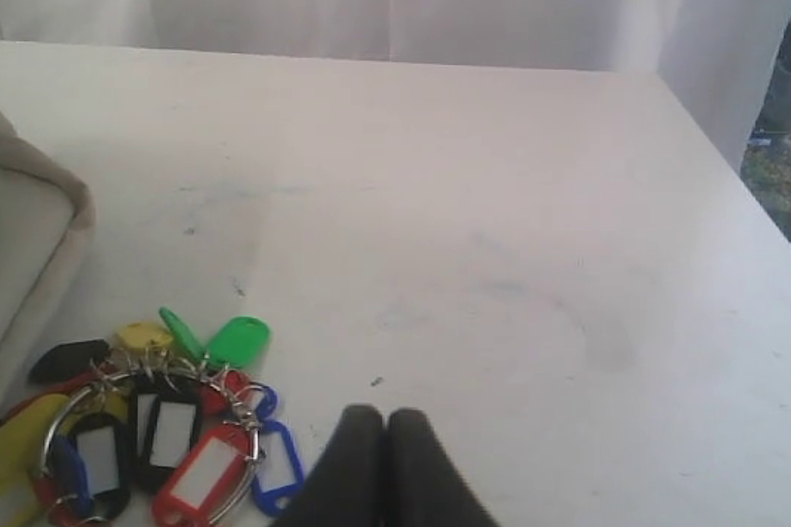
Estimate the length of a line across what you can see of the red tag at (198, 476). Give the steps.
Real size ≈ 2.3 cm
Opposite edges: (182, 464), (224, 496)
Size in the image = √((224 − 182)² + (496 − 464)²) = 53 px
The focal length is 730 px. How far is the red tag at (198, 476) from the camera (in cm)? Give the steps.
Depth = focal length × real size / size in the image = 730 × 2.3 / 53 = 31.7 cm
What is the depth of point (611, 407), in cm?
34.3
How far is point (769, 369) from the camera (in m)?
0.367
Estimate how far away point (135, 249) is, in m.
0.440
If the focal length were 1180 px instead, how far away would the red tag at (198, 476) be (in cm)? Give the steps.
Depth = focal length × real size / size in the image = 1180 × 2.3 / 53 = 51.2 cm
